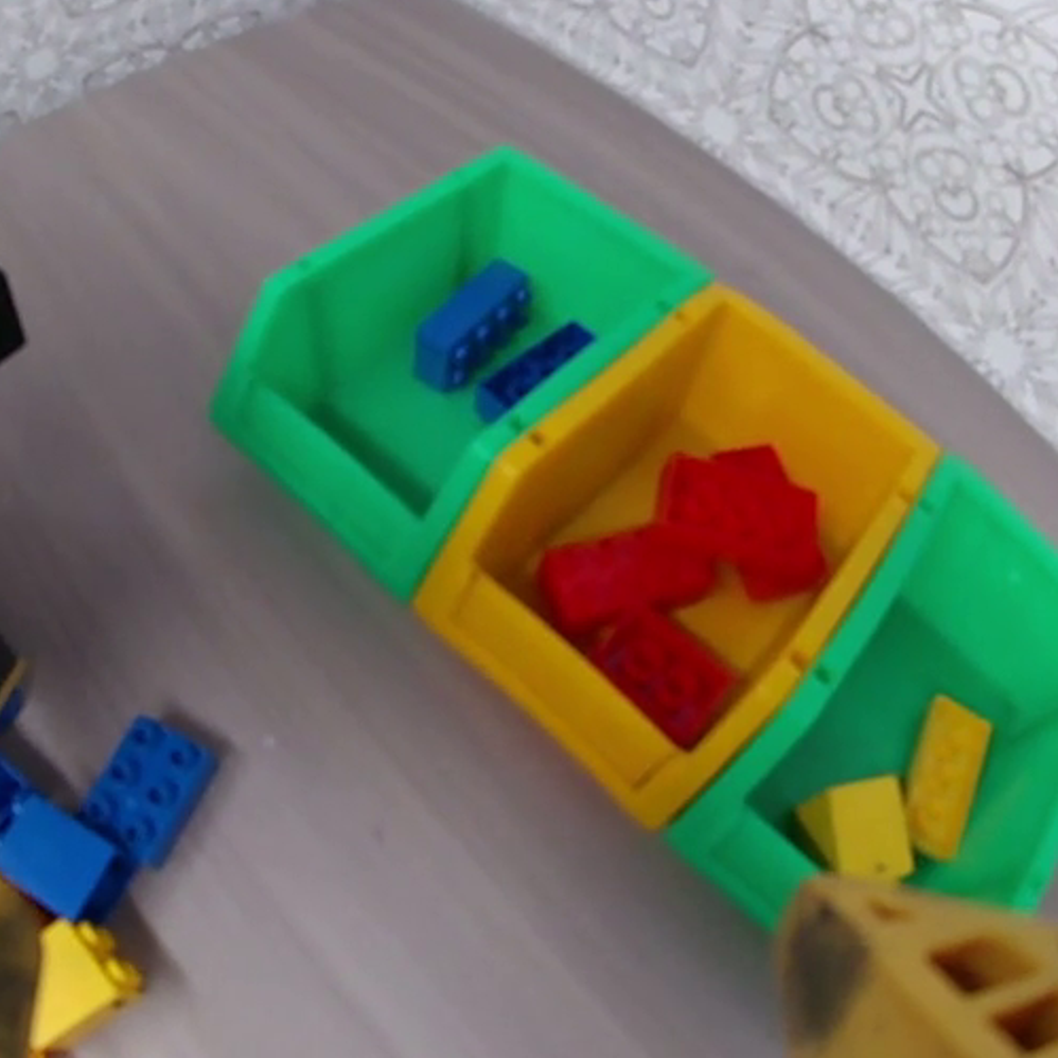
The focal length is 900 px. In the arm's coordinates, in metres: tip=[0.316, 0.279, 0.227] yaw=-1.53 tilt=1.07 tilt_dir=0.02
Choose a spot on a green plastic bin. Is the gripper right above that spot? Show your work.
Green plastic bin: at (353, 312)
Spot straight below the gripper: (418, 1005)
Error right in the image ≈ -0.026 m
Error up in the image ≈ 0.271 m
Image right, in the arm's axes = (cos(yaw), sin(yaw)) = (cos(-1.53), sin(-1.53)) = (0.041, -0.999)
Image up, in the arm's axes = (-sin(yaw), cos(yaw)) = (0.999, 0.041)
Move = error right × image right + error up × image up = -0.026 × (0.041, -0.999) + 0.271 × (0.999, 0.041) = (0.270, 0.037) m
Target = tip + move = (0.316, 0.279) + (0.270, 0.037) = (0.586, 0.316) m
Distance to move = √(0.270² + 0.037²) = 0.273 m
Lined up (within 0.02 m)? 0.273 ≥ 0.02, so no
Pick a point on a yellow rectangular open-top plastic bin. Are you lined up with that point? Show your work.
Yellow rectangular open-top plastic bin: at (724, 380)
Spot straight below the gripper: (418, 1005)
Error right in the image ≈ 0.135 m
Error up in the image ≈ 0.242 m
Image right, in the arm's axes = (cos(yaw), sin(yaw)) = (cos(-1.53), sin(-1.53)) = (0.041, -0.999)
Image up, in the arm's axes = (-sin(yaw), cos(yaw)) = (0.999, 0.041)
Move = error right × image right + error up × image up = 0.135 × (0.041, -0.999) + 0.242 × (0.999, 0.041) = (0.247, -0.125) m
Target = tip + move = (0.316, 0.279) + (0.247, -0.125) = (0.563, 0.154) m
Distance to move = √(0.247² + (-0.125)²) = 0.277 m
Lined up (within 0.02 m)? 0.277 ≥ 0.02, so no
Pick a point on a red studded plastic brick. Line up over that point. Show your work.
Red studded plastic brick: at (594, 582)
Spot straight below the gripper: (418, 1005)
Error right in the image ≈ 0.067 m
Error up in the image ≈ 0.151 m
Image right, in the arm's axes = (cos(yaw), sin(yaw)) = (cos(-1.53), sin(-1.53)) = (0.041, -0.999)
Image up, in the arm's axes = (-sin(yaw), cos(yaw)) = (0.999, 0.041)
Move = error right × image right + error up × image up = 0.067 × (0.041, -0.999) + 0.151 × (0.999, 0.041) = (0.154, -0.061) m
Target = tip + move = (0.316, 0.279) + (0.154, -0.061) = (0.470, 0.218) m
Distance to move = √(0.154² + (-0.061)²) = 0.166 m
Lined up before moving (within 0.02 m)? 0.166 ≥ 0.02, so no
